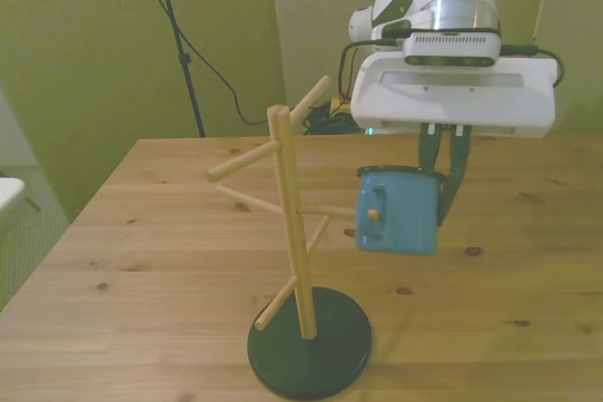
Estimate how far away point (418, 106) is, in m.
0.444
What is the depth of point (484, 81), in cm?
43.7
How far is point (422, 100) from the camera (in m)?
0.445
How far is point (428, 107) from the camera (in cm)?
44.1
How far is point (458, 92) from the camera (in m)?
0.438
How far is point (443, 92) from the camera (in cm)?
44.2
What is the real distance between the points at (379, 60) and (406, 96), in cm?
5.0
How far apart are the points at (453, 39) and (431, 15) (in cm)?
3.9
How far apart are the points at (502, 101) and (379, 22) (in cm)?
19.3
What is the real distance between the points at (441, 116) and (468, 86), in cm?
4.1
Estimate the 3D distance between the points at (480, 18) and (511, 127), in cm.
11.4
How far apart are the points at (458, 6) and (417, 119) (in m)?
0.120
